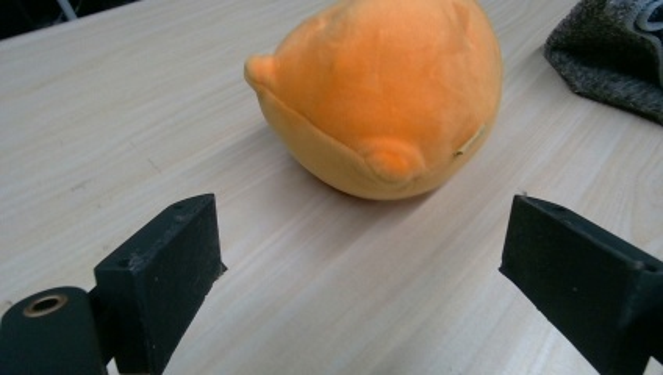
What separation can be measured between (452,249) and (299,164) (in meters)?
0.11

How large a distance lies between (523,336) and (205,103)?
27.3 centimetres

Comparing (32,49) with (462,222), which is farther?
(32,49)

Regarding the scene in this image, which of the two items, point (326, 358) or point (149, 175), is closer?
point (326, 358)

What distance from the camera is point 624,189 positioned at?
0.738 feet

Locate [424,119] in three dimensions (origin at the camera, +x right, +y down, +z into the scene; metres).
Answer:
(0.043, -0.031, 0.154)

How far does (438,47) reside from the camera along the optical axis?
15.5 cm

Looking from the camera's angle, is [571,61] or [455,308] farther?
[571,61]

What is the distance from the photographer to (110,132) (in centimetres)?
26.3

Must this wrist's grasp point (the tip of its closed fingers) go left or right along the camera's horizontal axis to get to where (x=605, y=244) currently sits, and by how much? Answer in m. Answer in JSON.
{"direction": "right", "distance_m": 0.045}

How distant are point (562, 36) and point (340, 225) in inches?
11.00

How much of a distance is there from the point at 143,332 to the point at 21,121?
0.31m

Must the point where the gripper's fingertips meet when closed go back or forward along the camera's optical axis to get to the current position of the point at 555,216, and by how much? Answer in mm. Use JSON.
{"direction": "back", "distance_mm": 33}

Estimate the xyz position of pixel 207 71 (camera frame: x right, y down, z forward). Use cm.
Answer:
(-11.5, -10.9, 31.7)

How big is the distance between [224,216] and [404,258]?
0.11 m

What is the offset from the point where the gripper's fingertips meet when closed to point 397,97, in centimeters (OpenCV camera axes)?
(2.0, -4.7, 3.9)

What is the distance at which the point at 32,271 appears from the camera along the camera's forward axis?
0.616ft

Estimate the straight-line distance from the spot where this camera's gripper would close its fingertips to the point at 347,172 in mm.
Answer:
58

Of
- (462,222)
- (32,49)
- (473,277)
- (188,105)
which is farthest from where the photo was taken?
(32,49)

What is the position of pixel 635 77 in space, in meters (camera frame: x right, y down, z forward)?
(0.247, -0.089, 0.271)

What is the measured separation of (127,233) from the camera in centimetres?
20.3

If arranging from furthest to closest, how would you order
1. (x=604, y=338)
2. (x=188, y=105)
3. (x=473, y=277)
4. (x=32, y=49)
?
(x=32, y=49)
(x=188, y=105)
(x=473, y=277)
(x=604, y=338)

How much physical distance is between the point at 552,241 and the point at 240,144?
0.21 m

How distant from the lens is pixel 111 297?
62 millimetres

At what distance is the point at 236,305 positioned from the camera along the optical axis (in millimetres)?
175

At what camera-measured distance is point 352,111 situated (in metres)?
0.15

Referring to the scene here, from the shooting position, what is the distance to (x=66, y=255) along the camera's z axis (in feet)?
0.64
